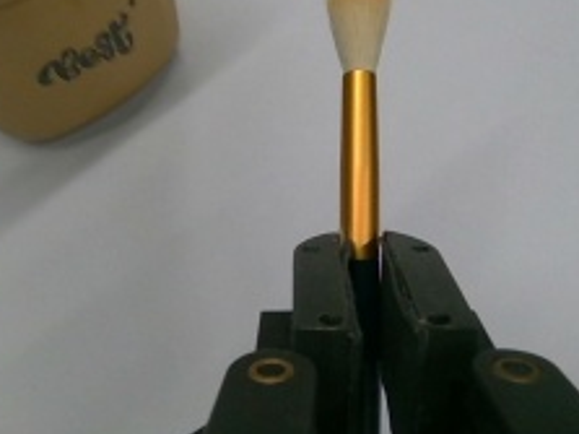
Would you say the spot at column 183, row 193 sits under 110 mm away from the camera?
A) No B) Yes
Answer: A)
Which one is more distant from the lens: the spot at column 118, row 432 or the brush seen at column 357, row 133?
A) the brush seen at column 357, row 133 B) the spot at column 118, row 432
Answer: B)
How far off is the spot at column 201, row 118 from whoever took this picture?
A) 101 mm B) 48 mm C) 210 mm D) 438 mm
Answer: C)
